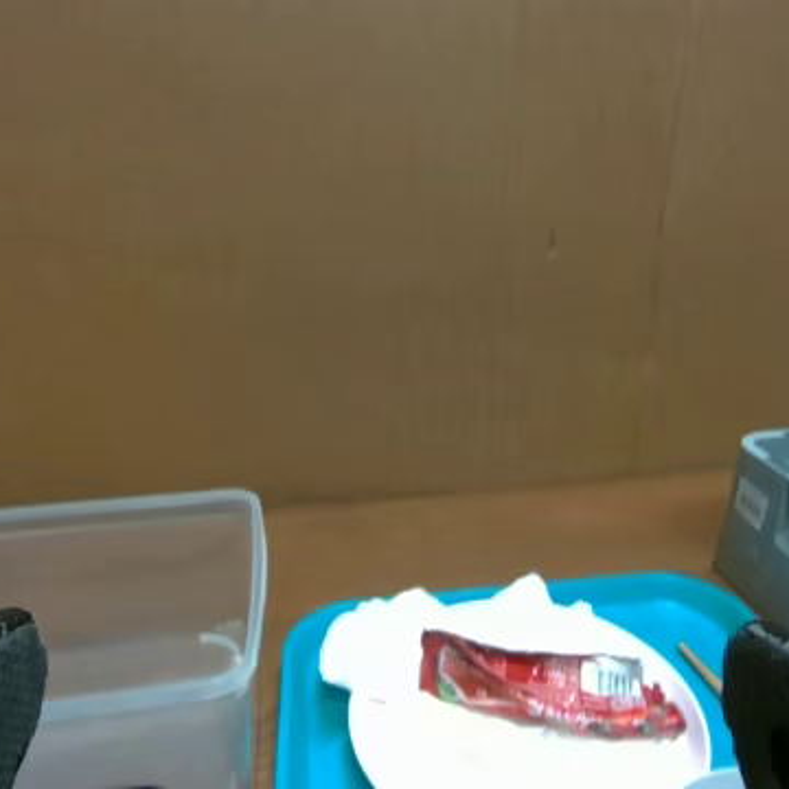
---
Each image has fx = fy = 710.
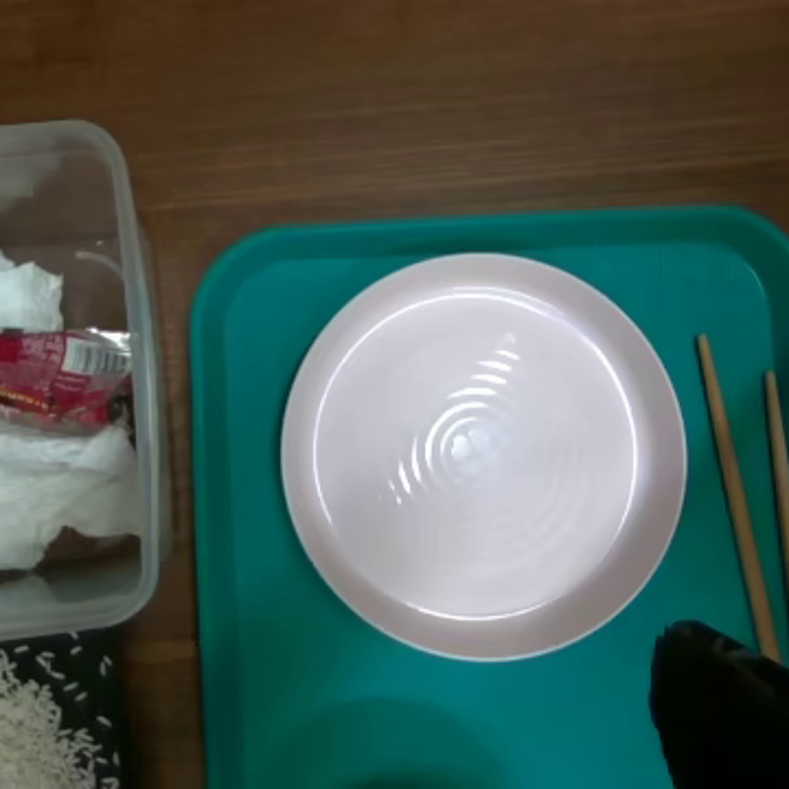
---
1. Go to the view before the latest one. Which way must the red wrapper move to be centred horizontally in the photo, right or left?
left
